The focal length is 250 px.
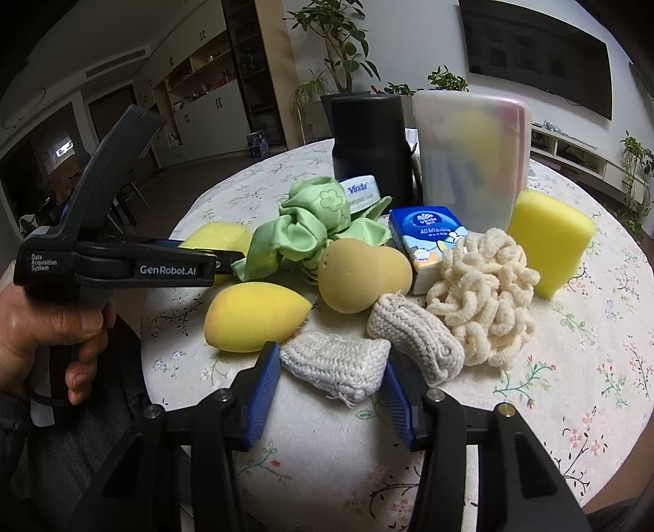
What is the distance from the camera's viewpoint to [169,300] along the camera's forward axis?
184mm

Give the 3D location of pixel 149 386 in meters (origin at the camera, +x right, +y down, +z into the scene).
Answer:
(-0.118, 0.068, 0.125)

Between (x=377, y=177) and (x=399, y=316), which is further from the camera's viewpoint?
(x=377, y=177)

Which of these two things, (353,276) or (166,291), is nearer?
(353,276)

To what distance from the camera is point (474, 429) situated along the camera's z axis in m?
0.06

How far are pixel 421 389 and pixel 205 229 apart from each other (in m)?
0.20

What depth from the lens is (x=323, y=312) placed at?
0.500 ft

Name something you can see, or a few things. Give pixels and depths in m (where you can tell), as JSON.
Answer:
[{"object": "floral desk", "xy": [572, 389]}, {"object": "white knitted cloth", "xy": [334, 368], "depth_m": 0.098}, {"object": "green cloth", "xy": [314, 225], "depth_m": 0.129}, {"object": "yellow egg-shaped sponge", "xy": [253, 317], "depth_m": 0.117}, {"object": "tan gourd-shaped sponge", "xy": [361, 276], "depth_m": 0.117}]

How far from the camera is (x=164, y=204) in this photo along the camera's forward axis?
6.302ft

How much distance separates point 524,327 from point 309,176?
1.034 feet

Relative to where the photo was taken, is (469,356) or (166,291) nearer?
(469,356)

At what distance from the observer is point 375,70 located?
1.35m

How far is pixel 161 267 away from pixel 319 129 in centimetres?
252.6

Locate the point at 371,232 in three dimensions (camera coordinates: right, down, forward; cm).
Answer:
(2.8, -3.3, 15.6)

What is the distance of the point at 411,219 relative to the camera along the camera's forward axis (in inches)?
6.59

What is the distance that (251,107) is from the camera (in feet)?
6.82

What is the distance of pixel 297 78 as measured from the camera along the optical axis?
185.3 centimetres

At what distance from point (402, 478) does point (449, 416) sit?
0.04 meters
